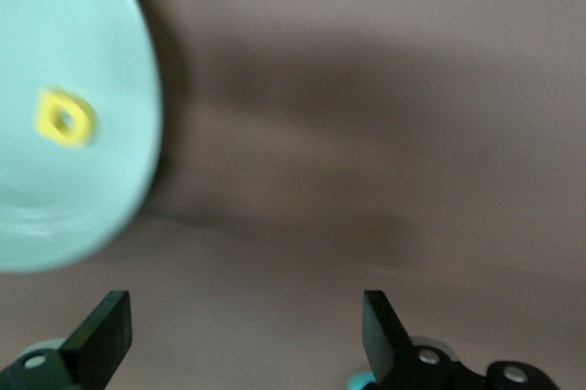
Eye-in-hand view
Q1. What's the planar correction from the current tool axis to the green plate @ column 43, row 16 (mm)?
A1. You'd move 92 mm left and 120 mm up.

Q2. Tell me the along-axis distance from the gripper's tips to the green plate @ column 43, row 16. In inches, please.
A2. 0.8 in in the pointing direction.

